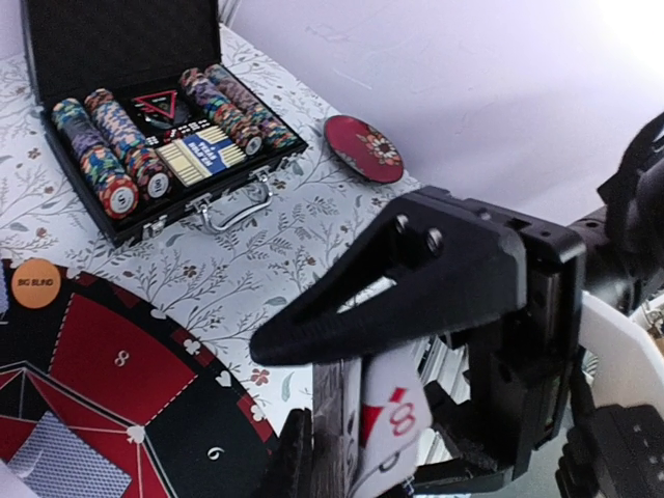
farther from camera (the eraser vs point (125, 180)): No eraser in view
closest between the chips at (117, 171) and point (558, 304): Point (558, 304)
can see the case handle: Yes
point (165, 173)–point (243, 302) distance: 15.6 cm
tablecloth in frame: Yes
